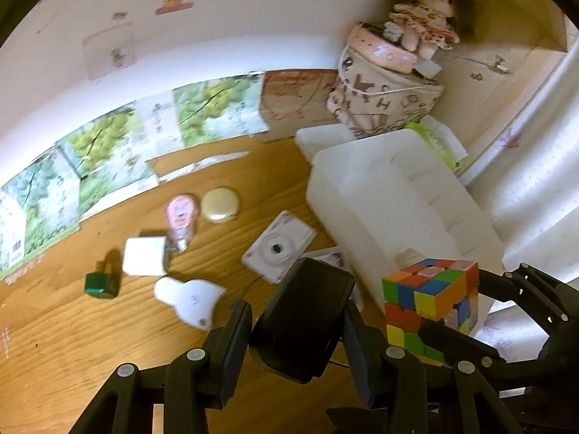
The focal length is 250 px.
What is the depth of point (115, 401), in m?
0.049
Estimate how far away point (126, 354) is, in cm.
22.9
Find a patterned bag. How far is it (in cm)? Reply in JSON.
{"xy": [373, 100], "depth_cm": 35.9}
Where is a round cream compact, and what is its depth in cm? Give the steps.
Location: (220, 205)
Edges: (200, 205), (239, 205)
Apparent span = 239 - 200 = 39 px
True span: about 5.4 cm
Distance from the camera = focal length * true span / apparent span = 250 * 5.4 / 39 = 34.6 cm
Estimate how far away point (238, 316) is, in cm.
10.1
